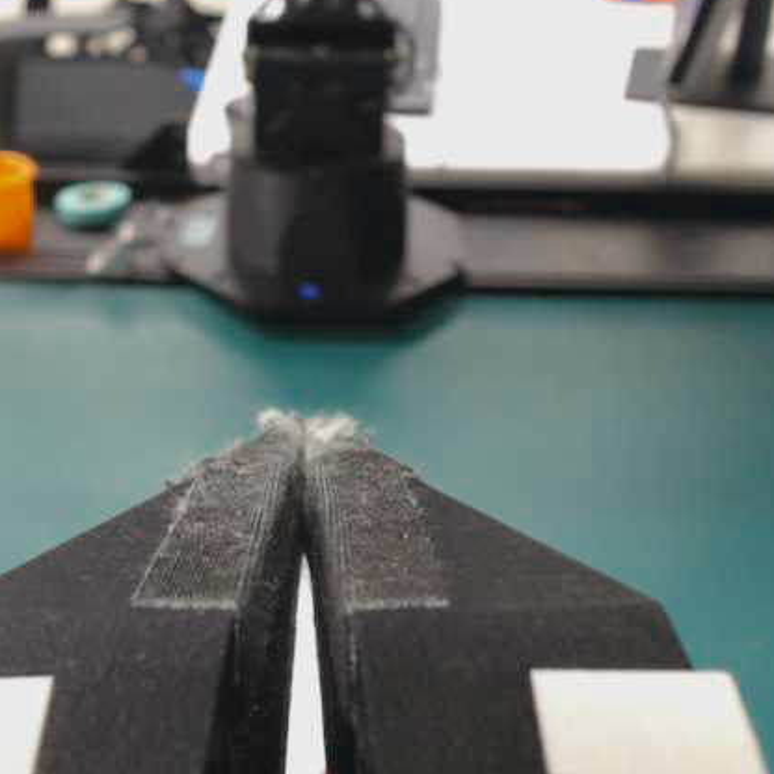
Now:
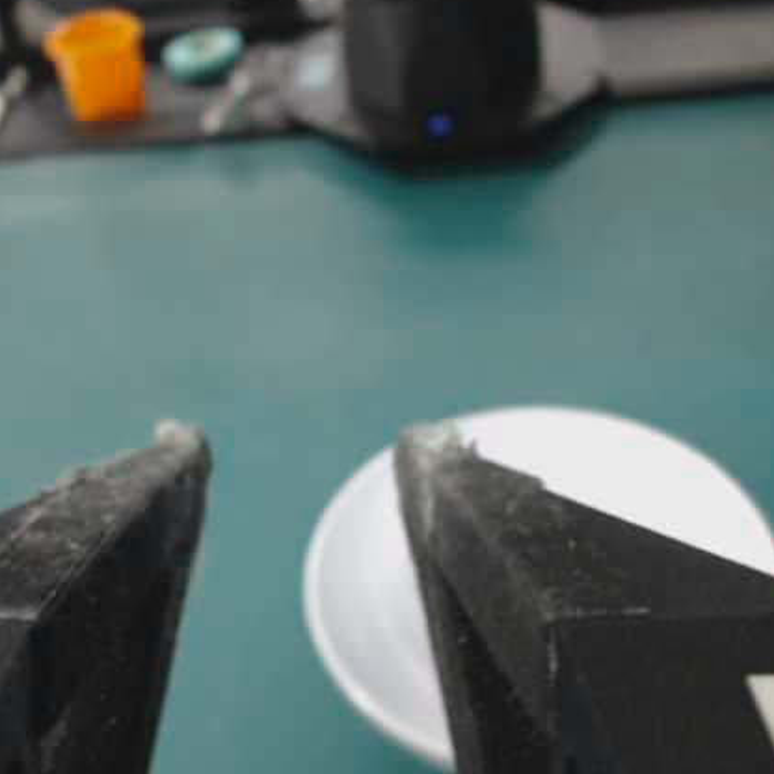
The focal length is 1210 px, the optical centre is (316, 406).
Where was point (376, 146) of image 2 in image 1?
[250, 304]
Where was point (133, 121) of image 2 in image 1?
[18, 256]
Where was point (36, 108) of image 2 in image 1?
out of view
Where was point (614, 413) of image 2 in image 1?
hidden
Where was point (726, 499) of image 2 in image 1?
hidden
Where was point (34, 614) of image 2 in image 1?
on the gripper
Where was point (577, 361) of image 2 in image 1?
hidden
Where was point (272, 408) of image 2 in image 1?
hidden
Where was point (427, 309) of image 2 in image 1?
hidden
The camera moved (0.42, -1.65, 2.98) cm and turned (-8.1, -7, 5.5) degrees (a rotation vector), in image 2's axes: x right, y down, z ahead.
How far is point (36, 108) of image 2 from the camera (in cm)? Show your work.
Same point in image 1: out of view, so can't triangulate
Depth by eye ≈ 85.5 cm
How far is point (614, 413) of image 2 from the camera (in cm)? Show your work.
Same point in image 1: hidden, so can't triangulate
Depth by eye ≈ 54.6 cm
